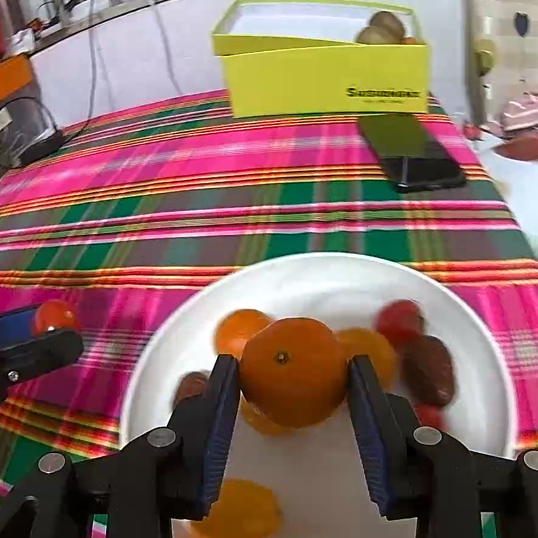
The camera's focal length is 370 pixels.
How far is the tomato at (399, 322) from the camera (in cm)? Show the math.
True span ≈ 2.3 cm
Edges: (388, 304), (410, 340)
Apparent span = √((410 − 388)² + (340 − 304)²) = 42 px
Distance = focal length × true span / apparent span = 370 × 2.3 / 42 = 20.3 cm
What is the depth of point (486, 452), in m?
0.14
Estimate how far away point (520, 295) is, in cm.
21.7
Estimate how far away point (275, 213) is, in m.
0.32
